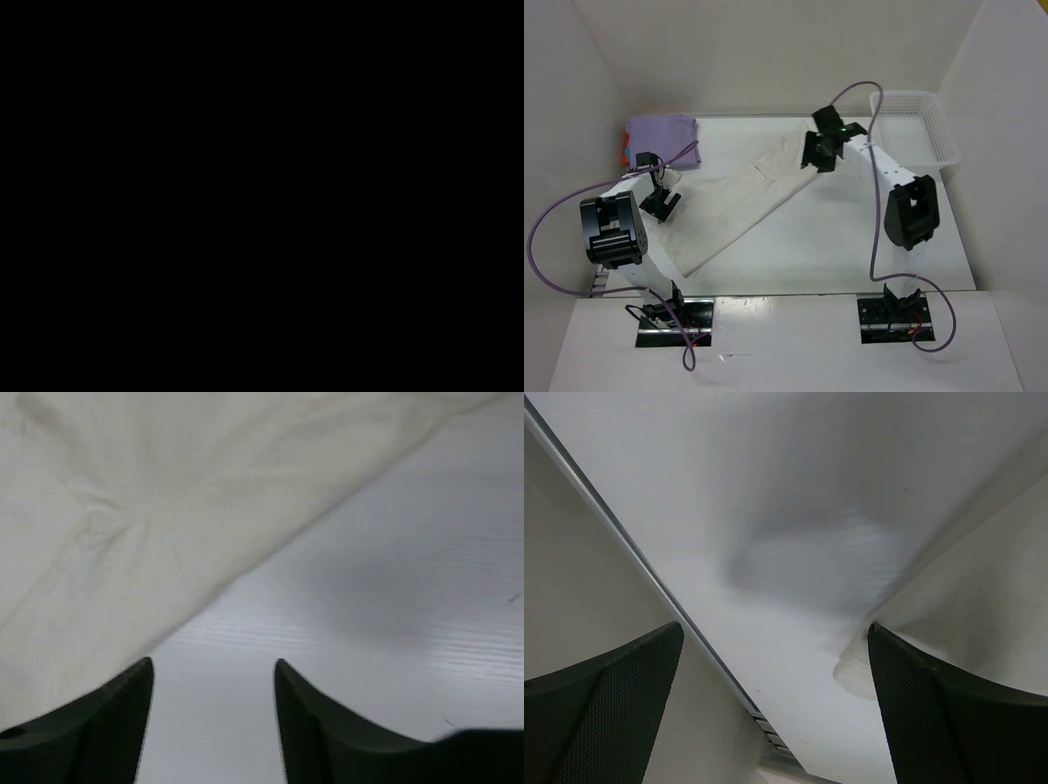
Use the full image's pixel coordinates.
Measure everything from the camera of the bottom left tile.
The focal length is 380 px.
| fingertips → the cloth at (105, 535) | 17.5 cm |
